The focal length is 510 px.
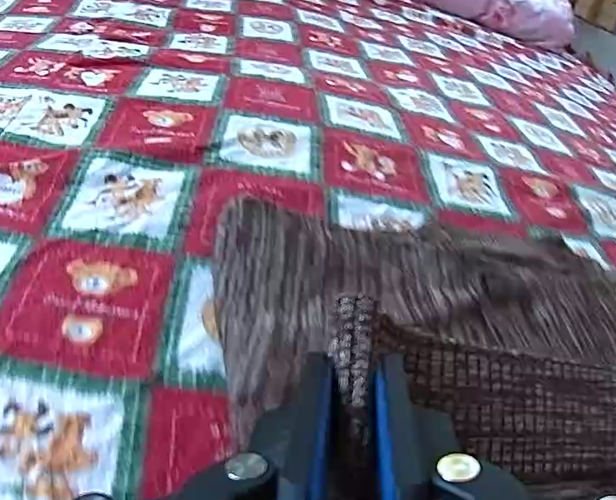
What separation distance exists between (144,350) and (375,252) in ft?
0.51

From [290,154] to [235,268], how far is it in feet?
0.53

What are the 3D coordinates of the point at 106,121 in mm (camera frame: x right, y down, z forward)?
(-173, -108, 401)

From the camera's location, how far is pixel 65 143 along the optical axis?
1.196 ft

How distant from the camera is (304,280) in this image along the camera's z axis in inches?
11.21

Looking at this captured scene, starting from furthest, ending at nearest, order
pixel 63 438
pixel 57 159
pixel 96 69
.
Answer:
pixel 96 69 → pixel 57 159 → pixel 63 438

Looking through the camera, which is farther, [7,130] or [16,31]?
[16,31]

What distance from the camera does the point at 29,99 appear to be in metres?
0.40

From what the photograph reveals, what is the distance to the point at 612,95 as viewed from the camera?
1083 mm

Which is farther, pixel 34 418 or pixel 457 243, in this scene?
pixel 457 243

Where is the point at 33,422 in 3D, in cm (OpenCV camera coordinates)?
(-12.5, 7.7, 19.7)

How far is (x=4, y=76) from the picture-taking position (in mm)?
423

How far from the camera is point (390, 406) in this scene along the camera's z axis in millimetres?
94

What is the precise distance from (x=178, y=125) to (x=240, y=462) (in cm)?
37.7

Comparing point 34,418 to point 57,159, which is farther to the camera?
point 57,159

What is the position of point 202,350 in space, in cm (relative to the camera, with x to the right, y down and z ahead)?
(-5.4, 5.2, 25.5)

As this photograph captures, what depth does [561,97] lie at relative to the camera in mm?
851

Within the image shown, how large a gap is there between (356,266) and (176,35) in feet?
1.59

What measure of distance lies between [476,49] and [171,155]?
0.84m

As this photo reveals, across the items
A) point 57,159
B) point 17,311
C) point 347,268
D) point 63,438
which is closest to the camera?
point 63,438

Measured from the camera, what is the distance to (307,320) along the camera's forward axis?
0.27 meters

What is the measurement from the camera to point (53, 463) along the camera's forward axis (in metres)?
0.18

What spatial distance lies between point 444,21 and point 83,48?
33.98 inches
